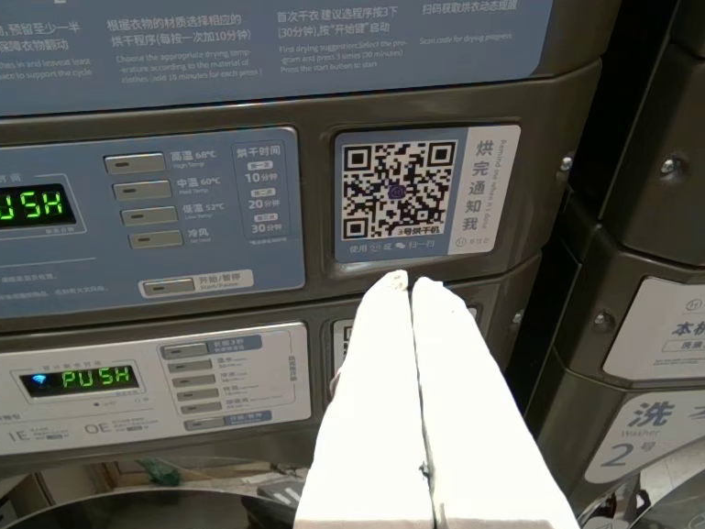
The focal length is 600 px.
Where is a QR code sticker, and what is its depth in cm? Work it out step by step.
Location: (396, 172)
Edge pixels: (342, 191), (450, 189)
Apparent size = √((450 - 342)² + (191 - 189)²) = 108 px
Physical size ≈ 6.2 cm
Depth = focal length · physical size / apparent size = 600 · 6.2 / 108 = 34.4 cm
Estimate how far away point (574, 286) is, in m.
0.484
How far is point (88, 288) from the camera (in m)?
0.342
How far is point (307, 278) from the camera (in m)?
0.368
